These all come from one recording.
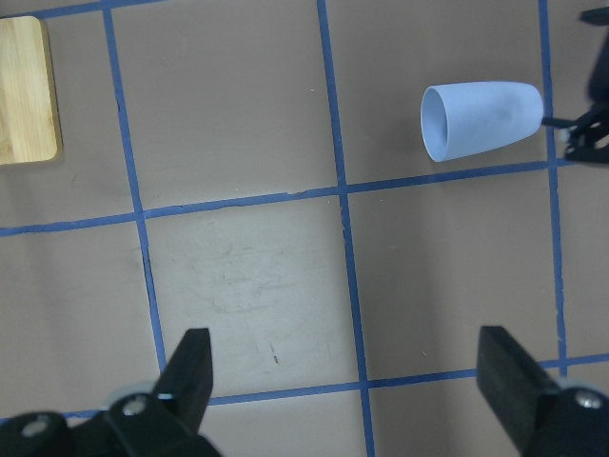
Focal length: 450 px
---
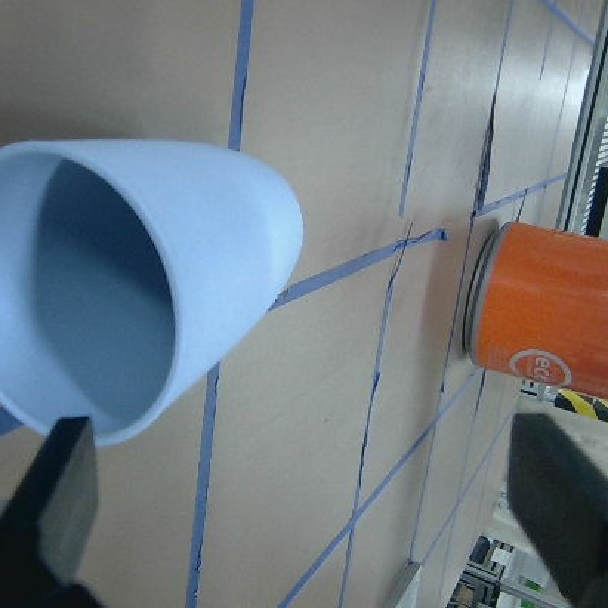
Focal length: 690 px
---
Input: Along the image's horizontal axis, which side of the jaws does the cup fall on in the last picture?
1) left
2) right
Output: 1)
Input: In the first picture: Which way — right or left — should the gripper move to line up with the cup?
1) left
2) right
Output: 2)
